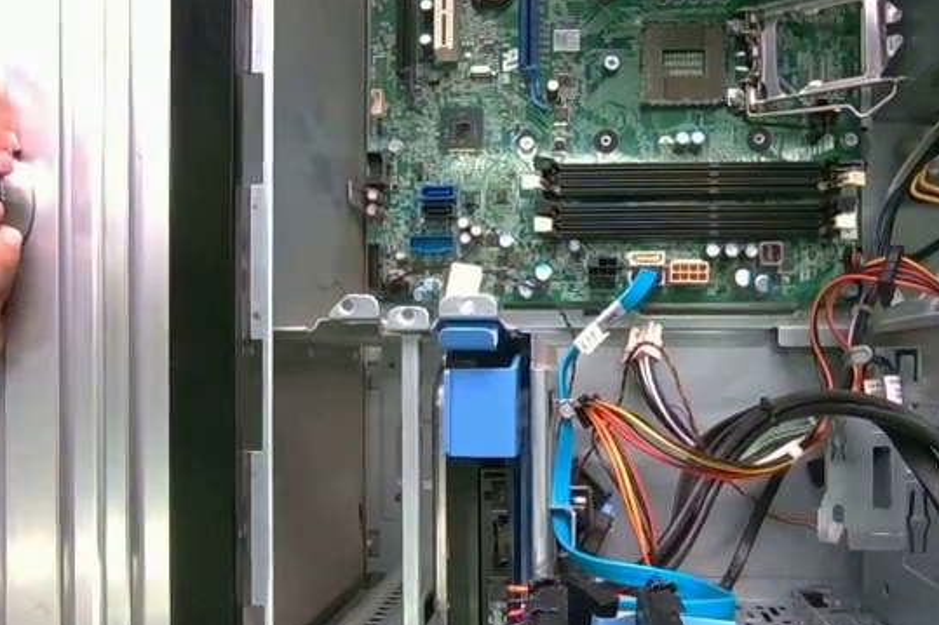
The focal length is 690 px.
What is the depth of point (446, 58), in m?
0.337
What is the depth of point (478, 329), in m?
0.198
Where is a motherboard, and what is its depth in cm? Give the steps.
Position in the image: (567, 140)
Opposite edges: (368, 123), (859, 123)
Size in pixels = 859 - 368 = 491 px
Physical size: about 24.2 cm
Distance = focal length * physical size / size in pixels = 690 * 24.2 / 491 = 34.0 cm
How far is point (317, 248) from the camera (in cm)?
28.6
